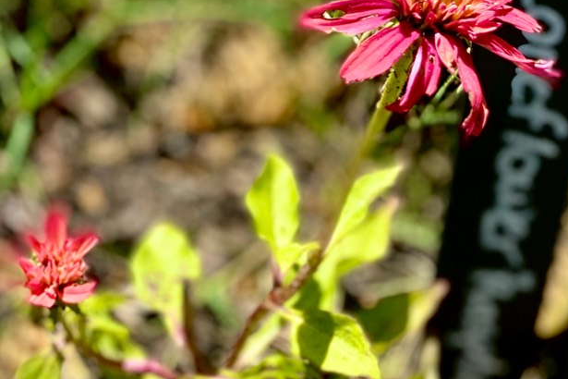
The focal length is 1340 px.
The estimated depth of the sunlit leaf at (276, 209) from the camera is 0.401 m.
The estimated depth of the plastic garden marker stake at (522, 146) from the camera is 0.456 m.
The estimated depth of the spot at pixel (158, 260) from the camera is 0.441 m.
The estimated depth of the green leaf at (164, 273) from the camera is 0.439 m.
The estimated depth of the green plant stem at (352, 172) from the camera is 0.403 m.
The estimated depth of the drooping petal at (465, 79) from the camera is 0.332 m.
